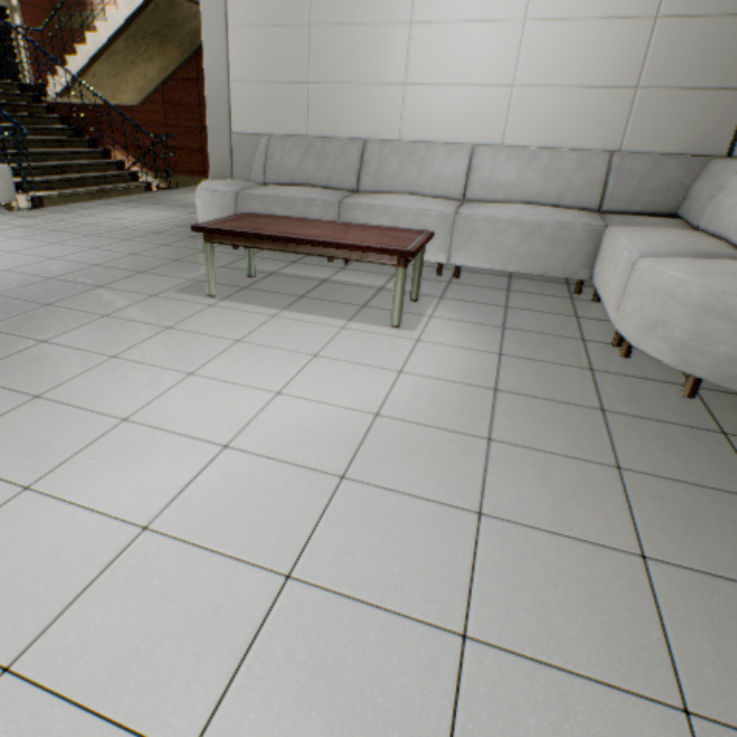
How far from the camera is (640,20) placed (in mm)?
4276

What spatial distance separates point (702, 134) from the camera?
176 inches

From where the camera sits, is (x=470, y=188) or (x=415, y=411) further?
(x=470, y=188)

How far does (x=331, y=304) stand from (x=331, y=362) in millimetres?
1025

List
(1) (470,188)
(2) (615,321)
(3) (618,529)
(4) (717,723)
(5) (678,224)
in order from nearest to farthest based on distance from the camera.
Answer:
(4) (717,723)
(3) (618,529)
(2) (615,321)
(5) (678,224)
(1) (470,188)

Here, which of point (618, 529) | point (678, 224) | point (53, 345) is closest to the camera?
point (618, 529)

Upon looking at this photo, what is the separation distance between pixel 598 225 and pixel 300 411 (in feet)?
10.3

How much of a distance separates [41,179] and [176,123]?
576 centimetres

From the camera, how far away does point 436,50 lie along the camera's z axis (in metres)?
4.70

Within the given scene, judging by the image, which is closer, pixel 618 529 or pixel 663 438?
pixel 618 529

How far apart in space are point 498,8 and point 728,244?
2.83 m

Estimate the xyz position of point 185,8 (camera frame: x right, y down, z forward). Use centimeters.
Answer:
(-351, -686, 918)

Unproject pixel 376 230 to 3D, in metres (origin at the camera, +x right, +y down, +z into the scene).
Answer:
(0.04, -1.01, 3.66)

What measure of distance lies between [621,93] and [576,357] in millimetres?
2826

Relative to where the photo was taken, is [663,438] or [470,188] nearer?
[663,438]

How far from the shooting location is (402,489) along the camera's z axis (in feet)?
6.02

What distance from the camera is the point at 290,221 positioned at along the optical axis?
382 centimetres

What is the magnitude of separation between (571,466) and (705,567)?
21.2 inches

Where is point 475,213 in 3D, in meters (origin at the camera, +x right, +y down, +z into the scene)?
(0.90, -1.33, 4.35)

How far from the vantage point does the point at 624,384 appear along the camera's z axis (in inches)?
112

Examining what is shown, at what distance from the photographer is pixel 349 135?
5.18 m

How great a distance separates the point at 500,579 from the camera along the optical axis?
1506 millimetres

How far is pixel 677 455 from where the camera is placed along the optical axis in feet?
7.29
